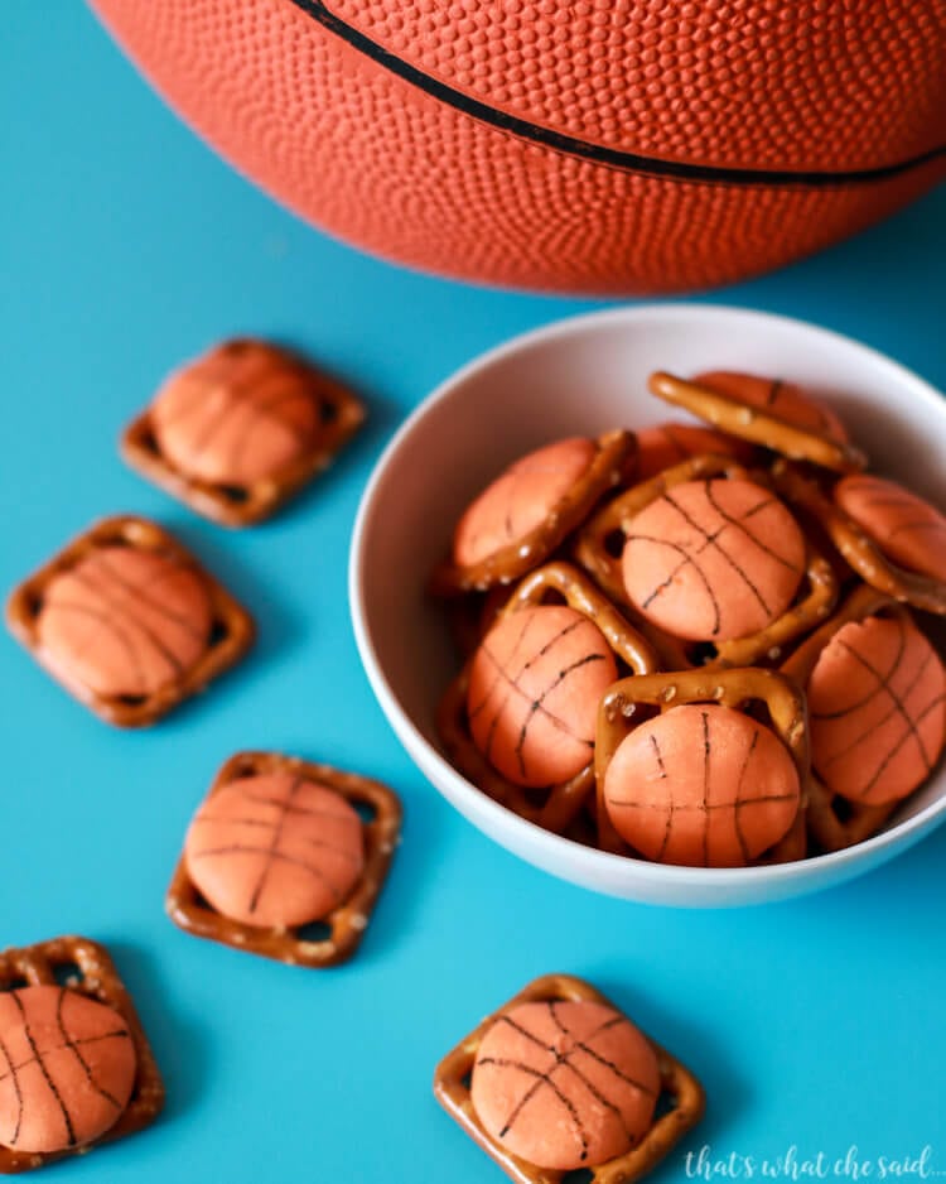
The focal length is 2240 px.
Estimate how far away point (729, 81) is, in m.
0.258
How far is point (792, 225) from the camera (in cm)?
28.5
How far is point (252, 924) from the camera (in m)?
0.290
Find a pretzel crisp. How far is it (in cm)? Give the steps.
Position in the image: (459, 687)
Edge pixels: (500, 803), (588, 581)
Size in the image = √((588 − 500)² + (803 − 581)²) = 239 px
Physical size ≈ 2.9 cm
Depth = focal length × physical size / size in the image = 2240 × 2.9 / 239 = 27.2 cm
